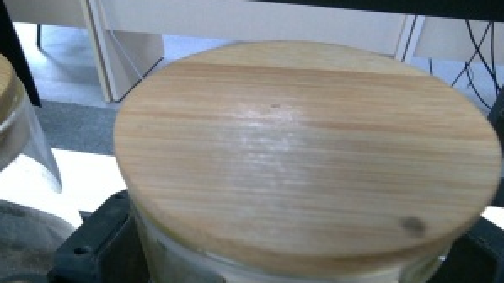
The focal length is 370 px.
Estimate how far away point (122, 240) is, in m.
0.077
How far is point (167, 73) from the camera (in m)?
0.066
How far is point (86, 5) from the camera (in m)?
1.347
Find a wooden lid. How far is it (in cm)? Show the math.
Location: (309, 157)
Edge pixels: (117, 149), (499, 168)
Size in the image = √((499 − 117)² + (168 − 149)²) = 382 px
Physical size ≈ 5.1 cm
Distance = focal length × physical size / size in the image = 370 × 5.1 / 382 = 4.9 cm
